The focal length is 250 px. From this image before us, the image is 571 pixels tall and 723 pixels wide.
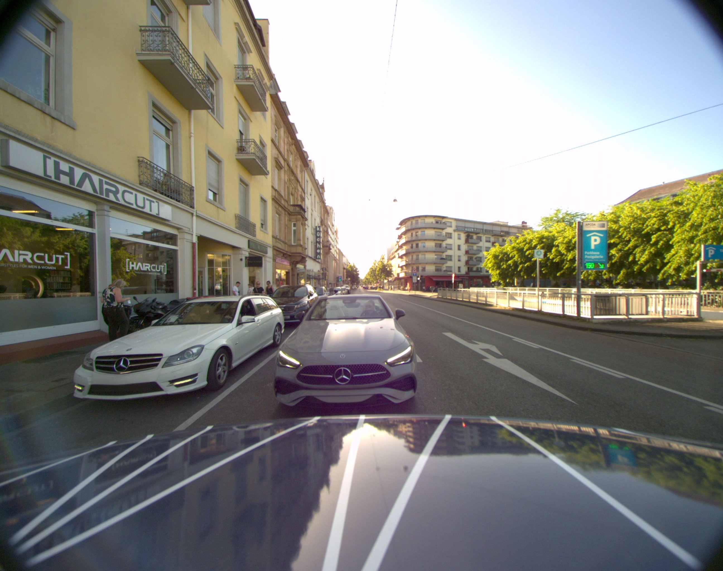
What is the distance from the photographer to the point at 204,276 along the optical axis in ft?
43.9

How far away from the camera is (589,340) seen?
25.8ft

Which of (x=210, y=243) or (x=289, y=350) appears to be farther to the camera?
(x=210, y=243)

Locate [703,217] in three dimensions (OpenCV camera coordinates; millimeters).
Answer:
(18155, -3788, 13557)

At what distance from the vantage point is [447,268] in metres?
61.6

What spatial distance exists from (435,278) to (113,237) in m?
57.6

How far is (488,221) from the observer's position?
2663 inches

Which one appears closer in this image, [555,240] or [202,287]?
[202,287]

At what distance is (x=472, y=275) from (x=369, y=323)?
67097 millimetres

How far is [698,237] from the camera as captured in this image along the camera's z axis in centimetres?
1397

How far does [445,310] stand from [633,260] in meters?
15.1

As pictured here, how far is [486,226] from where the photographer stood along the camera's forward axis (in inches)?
2699

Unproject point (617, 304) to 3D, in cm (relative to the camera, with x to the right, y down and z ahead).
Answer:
(958, 59, 956)

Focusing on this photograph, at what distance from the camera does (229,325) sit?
5.31m

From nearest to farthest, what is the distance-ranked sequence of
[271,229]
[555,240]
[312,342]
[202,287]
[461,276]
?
[312,342], [202,287], [271,229], [555,240], [461,276]

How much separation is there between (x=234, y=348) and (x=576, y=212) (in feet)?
174

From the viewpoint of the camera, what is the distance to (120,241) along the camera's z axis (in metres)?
7.32

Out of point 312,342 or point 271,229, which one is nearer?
point 312,342

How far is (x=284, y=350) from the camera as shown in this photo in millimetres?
3494

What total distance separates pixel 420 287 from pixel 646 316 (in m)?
47.7

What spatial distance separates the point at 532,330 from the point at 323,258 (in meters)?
38.8

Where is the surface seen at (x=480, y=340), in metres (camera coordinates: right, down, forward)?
(3.56, 1.56, 7.66)

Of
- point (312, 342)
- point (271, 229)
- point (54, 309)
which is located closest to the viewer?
point (312, 342)
